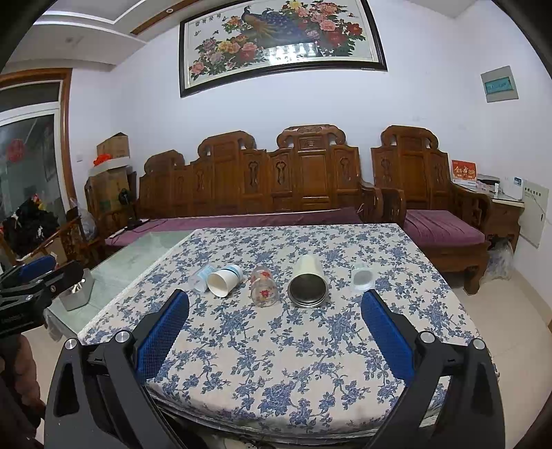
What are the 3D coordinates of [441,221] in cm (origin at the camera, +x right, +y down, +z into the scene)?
(104.9, -7.3, 103.5)

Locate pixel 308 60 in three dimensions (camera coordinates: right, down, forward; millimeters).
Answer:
(269, -1371, 1260)

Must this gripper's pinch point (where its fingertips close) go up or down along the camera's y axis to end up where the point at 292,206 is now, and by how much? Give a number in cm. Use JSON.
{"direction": "up", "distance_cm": 24.0}

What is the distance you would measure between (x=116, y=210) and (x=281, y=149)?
1650mm

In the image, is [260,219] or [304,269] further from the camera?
[260,219]

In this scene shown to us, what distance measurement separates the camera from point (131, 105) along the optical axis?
5.503 ft

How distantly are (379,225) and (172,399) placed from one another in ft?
3.095

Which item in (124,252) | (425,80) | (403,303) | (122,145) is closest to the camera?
(403,303)

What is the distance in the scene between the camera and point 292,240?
0.821m

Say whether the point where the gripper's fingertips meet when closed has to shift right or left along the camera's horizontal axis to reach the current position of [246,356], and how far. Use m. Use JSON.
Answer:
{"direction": "left", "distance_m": 0.054}

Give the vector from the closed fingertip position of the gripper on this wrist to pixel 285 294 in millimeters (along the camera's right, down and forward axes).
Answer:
(25, 116, 390)

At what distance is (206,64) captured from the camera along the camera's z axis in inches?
55.04

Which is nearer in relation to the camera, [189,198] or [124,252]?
[124,252]

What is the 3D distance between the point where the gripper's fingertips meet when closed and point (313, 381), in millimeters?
264

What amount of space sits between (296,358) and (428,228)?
1.051 metres

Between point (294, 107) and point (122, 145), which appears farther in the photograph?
point (122, 145)

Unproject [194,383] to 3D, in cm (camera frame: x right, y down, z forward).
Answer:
(-14.0, 26.3, 28.3)

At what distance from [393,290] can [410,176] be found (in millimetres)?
1284

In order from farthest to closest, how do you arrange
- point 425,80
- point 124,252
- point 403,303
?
point 425,80
point 124,252
point 403,303

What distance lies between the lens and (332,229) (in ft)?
2.911

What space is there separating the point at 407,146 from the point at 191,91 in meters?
1.897

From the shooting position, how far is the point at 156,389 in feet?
0.876

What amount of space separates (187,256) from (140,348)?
2.530 ft

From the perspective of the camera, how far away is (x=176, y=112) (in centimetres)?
163.4

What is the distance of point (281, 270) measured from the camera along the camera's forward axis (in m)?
0.628

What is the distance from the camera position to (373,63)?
114.8cm

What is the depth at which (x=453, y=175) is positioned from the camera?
4.032 ft
